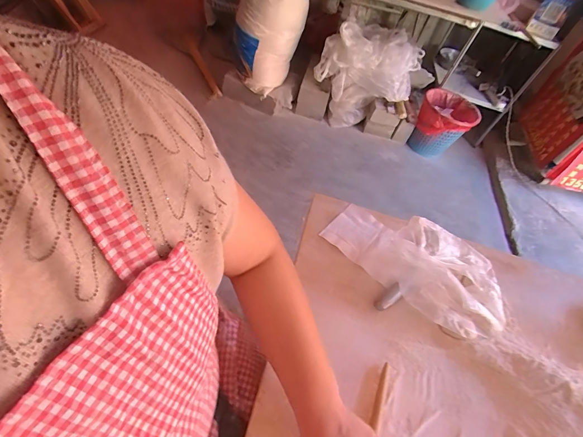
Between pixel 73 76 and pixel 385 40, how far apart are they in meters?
1.05

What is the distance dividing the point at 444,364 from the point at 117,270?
1.449 ft

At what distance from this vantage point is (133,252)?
179 millimetres

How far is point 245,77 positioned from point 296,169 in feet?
1.36

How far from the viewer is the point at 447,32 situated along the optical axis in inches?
43.24

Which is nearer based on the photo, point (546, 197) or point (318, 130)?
point (546, 197)

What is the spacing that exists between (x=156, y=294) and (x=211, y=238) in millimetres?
52

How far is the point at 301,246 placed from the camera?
527 millimetres

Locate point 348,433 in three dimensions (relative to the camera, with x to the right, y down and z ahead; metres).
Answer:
(0.061, 0.228, 0.330)

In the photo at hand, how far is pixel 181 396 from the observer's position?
0.744 ft

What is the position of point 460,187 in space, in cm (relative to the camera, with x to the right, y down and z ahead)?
(67.5, -12.4, 124.5)

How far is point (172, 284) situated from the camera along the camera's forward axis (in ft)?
0.68

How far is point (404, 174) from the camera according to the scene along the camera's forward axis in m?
1.32

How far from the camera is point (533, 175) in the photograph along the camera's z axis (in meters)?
1.18

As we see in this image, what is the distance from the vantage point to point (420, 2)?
29.17 inches

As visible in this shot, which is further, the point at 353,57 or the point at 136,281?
the point at 353,57

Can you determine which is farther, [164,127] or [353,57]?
[353,57]

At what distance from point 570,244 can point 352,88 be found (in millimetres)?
919

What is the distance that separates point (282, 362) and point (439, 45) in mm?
1345

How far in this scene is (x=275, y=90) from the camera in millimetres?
1305

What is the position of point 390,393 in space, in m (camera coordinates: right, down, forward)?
(0.131, 0.233, 0.413)

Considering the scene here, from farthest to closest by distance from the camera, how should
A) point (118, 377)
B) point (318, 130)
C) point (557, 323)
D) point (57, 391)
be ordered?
point (318, 130) → point (557, 323) → point (118, 377) → point (57, 391)

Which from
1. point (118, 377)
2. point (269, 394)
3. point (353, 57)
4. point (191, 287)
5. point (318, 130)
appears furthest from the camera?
point (318, 130)
